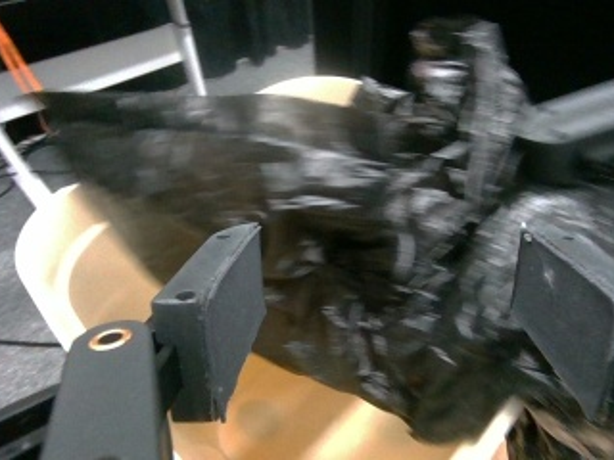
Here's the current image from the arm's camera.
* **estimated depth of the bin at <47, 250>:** 15 centimeters.
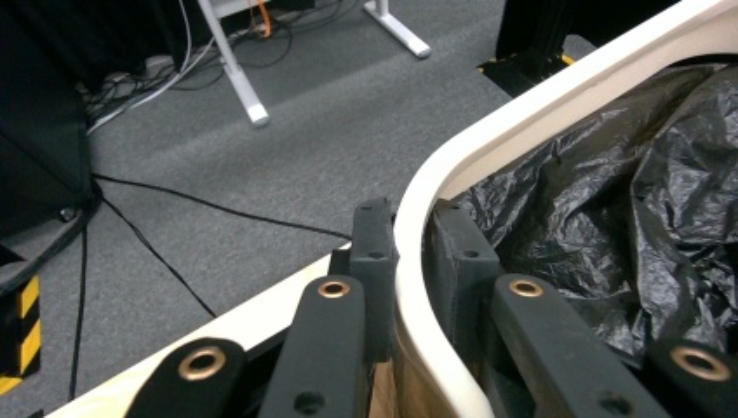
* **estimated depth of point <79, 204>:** 125 centimeters.
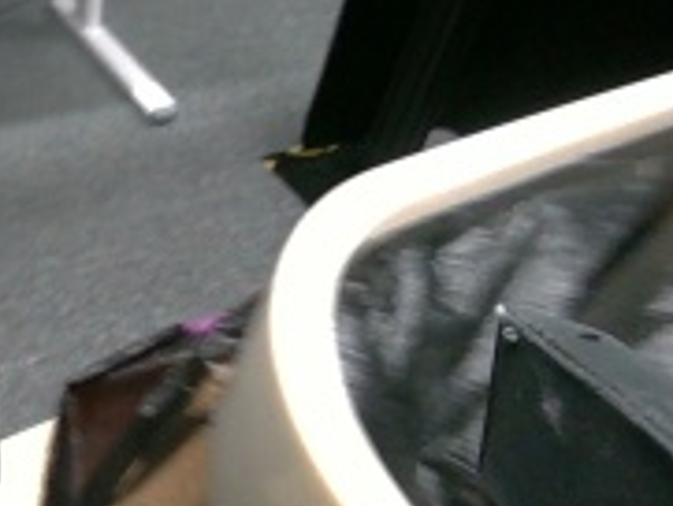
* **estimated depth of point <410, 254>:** 11 centimeters.
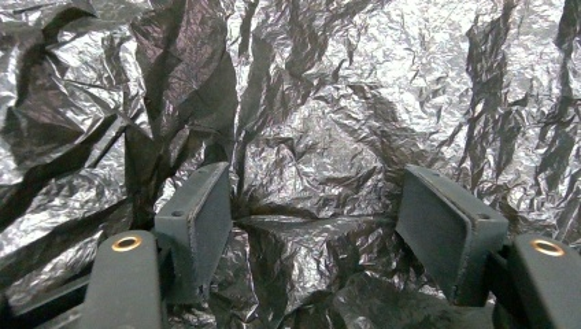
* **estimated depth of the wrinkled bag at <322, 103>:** 10 centimeters.
